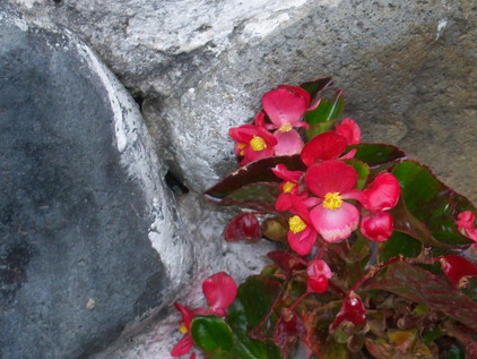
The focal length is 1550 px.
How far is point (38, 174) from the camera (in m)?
0.692
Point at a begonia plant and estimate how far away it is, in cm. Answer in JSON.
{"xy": [384, 316], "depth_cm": 72.0}
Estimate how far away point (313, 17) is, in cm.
73.0
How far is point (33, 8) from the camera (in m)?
0.699
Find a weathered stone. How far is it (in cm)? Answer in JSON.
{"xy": [0, 245], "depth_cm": 69.2}
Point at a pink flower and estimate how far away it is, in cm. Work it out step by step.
Pixel: (334, 198)
Opposite edges: (329, 160), (338, 241)
Size in pixels = sqrt((338 - 329)**2 + (241 - 160)**2) = 81 px
Actual size ~ 3.6 cm
Distance from the camera = focal length * actual size / size in pixels = 1550 * 3.6 / 81 = 68.9 cm
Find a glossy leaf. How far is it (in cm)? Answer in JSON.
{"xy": [432, 295], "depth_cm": 68.9}
